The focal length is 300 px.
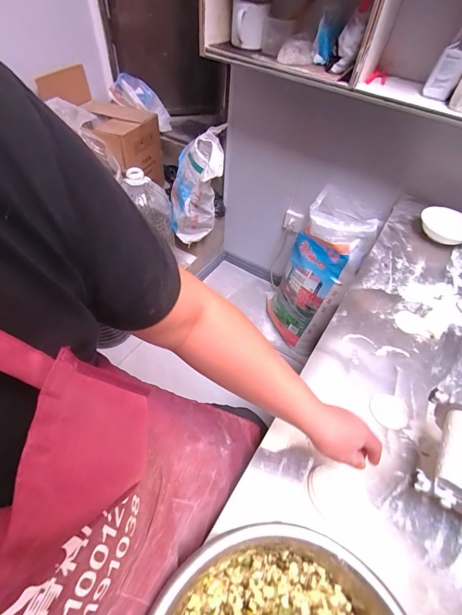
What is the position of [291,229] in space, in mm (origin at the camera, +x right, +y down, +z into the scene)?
(296, -383, 1495)

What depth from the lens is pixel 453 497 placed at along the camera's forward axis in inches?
16.95

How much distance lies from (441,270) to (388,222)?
0.242 m

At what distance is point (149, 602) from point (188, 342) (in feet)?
0.988

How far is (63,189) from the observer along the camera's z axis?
0.172 meters

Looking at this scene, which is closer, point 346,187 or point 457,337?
point 457,337

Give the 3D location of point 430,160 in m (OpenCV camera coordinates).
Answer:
(0.624, -0.462, 0.951)

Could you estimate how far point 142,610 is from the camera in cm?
34.3

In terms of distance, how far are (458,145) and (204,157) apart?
2.824 ft

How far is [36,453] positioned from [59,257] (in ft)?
0.347

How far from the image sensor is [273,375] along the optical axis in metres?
0.388

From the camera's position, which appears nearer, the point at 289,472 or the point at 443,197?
the point at 289,472

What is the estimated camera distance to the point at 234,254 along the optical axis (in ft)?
6.222

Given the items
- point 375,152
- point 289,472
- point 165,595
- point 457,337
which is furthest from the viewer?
point 375,152

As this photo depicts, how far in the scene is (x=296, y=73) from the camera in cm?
93.2

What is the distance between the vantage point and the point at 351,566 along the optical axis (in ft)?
1.212

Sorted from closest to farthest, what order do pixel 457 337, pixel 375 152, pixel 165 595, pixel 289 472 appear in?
pixel 165 595 < pixel 289 472 < pixel 457 337 < pixel 375 152

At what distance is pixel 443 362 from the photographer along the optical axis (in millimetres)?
686

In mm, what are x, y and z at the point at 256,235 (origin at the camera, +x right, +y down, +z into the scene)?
(146, -413, 1725)

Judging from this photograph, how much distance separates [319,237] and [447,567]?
978 mm

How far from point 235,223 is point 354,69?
1.009m

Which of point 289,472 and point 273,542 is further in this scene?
point 289,472

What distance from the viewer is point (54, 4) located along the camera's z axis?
131.3 centimetres
